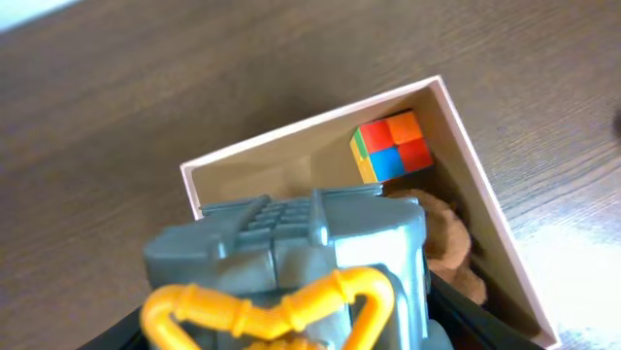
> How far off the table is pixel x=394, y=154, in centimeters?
approx. 5.4 centimetres
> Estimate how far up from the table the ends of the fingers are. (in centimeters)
approx. 20.2 centimetres
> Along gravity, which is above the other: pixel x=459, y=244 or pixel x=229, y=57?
pixel x=459, y=244
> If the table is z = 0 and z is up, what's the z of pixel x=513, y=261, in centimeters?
approx. 9.6 centimetres
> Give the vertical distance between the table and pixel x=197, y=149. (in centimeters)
approx. 0.0 centimetres
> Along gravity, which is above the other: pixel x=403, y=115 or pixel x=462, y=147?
pixel x=462, y=147
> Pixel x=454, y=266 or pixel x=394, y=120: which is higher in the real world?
pixel x=454, y=266
